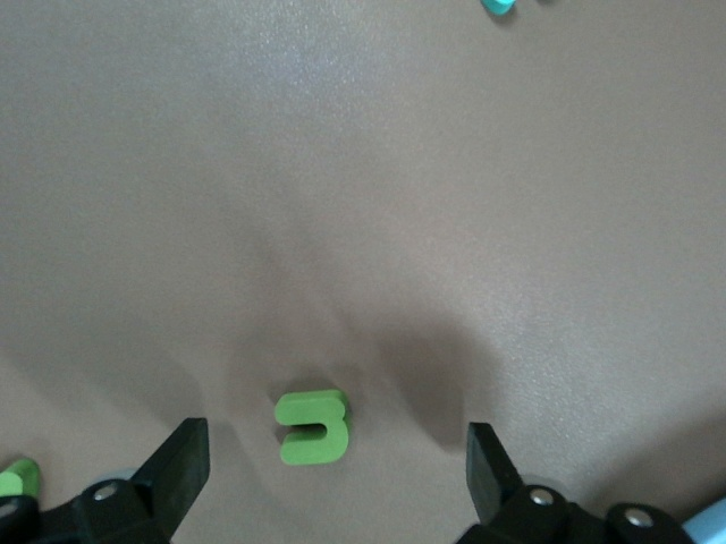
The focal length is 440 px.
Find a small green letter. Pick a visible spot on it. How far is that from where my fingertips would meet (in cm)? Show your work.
Where the fingertips would meet: at (339, 442), depth ~ 16.4 cm
Small green letter: at (319, 444), depth ~ 14.8 cm
Forward = object depth - fingertip depth = 14.8 - 16.4 = -1.6 cm
Right of the fingertips ~ -0.6 cm
Down from the fingertips ~ -0.6 cm
Distance = sqrt(forward**2 + right**2 + down**2) = sqrt((-1.6)**2 + (-0.6)**2 + (-0.6)**2) = 1.8 cm
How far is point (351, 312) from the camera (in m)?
0.151
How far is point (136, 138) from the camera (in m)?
0.145
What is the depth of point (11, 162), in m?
0.147
